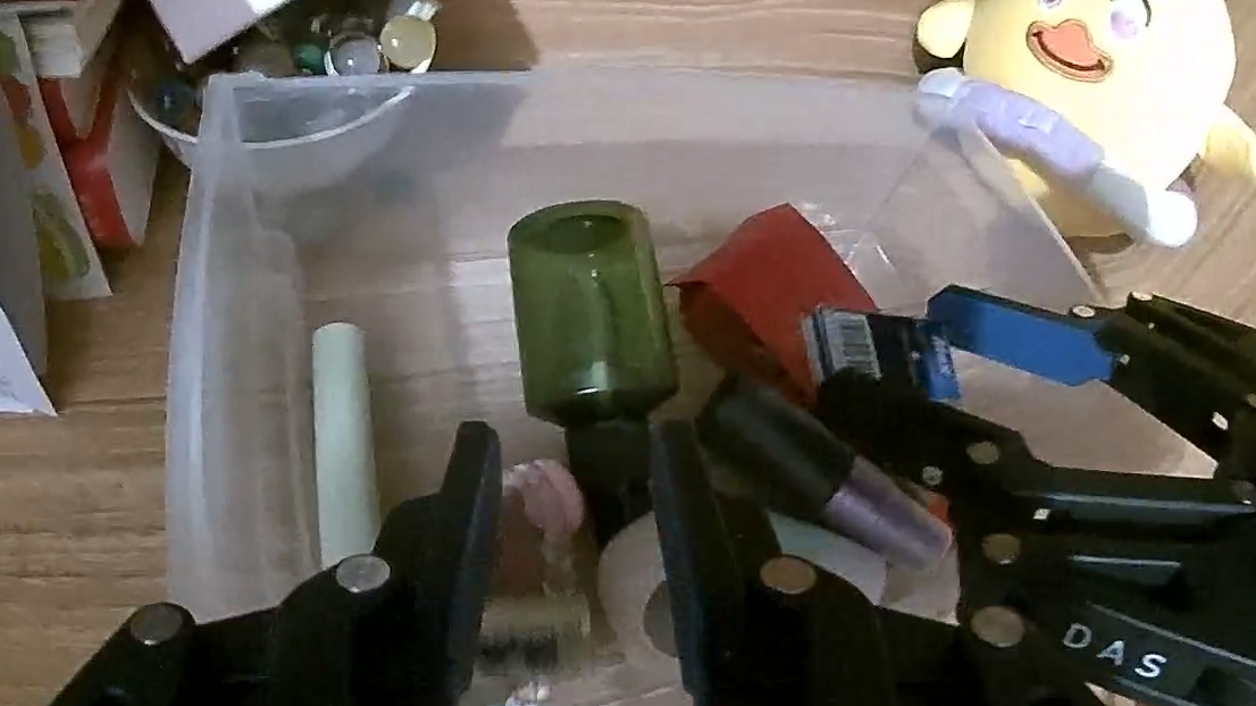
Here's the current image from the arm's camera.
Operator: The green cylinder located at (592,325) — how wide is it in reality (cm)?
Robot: 3.9 centimeters
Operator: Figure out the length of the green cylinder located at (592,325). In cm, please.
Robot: 5.8 centimeters
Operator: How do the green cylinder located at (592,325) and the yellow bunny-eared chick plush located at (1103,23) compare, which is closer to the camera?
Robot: the green cylinder
